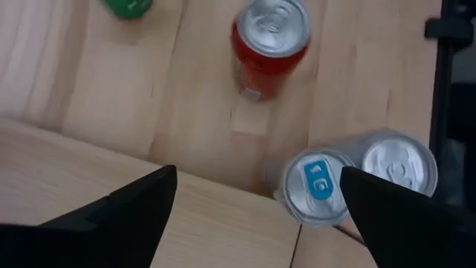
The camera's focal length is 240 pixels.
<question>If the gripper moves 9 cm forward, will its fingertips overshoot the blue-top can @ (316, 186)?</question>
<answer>yes</answer>
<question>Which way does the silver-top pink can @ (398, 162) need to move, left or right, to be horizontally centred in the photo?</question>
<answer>left</answer>
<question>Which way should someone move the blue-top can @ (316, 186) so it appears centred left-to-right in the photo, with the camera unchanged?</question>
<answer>left</answer>
